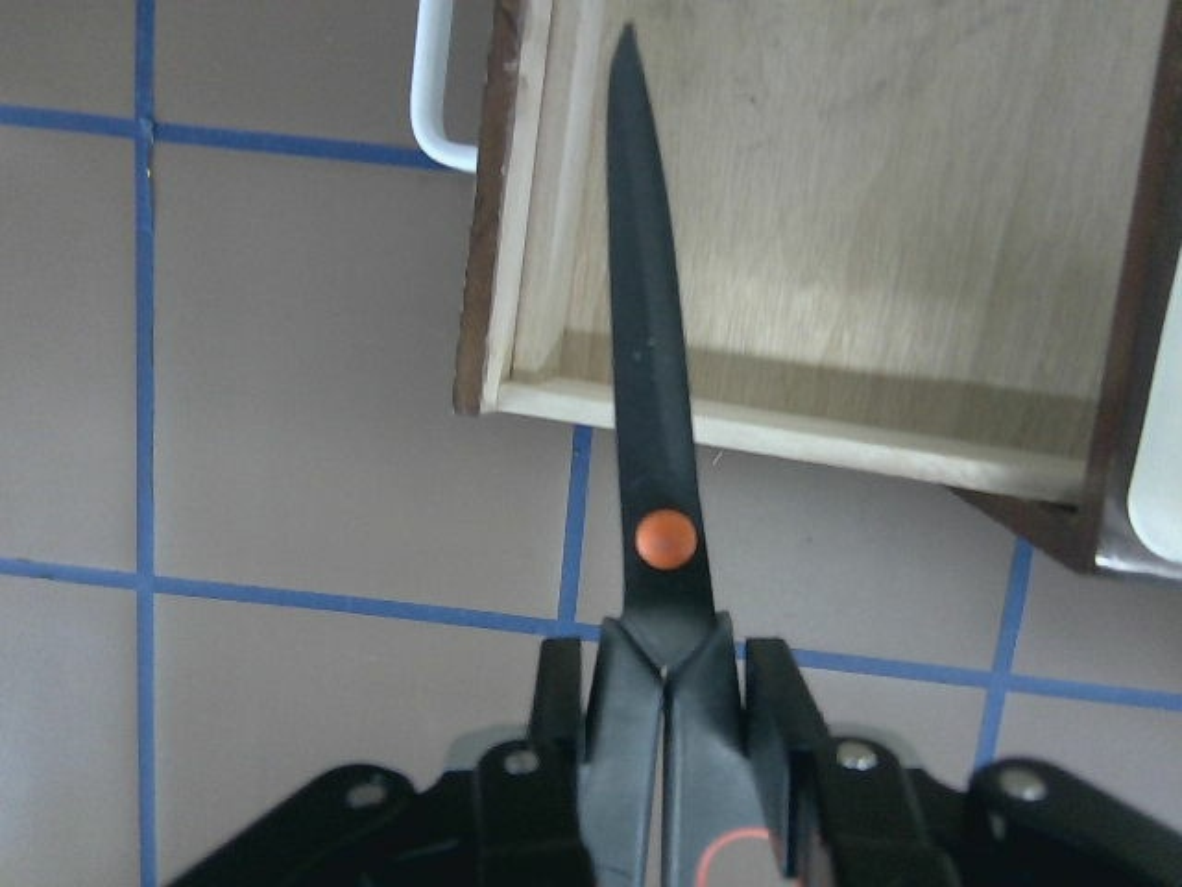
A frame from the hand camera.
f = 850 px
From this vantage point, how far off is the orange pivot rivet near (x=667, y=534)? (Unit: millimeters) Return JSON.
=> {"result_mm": 147}
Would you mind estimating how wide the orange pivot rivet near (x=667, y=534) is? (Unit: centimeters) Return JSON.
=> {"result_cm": 1.1}
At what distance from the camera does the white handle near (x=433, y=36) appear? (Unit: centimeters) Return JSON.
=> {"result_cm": 29.0}
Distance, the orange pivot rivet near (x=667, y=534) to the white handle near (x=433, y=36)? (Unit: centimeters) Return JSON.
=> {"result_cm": 22.0}
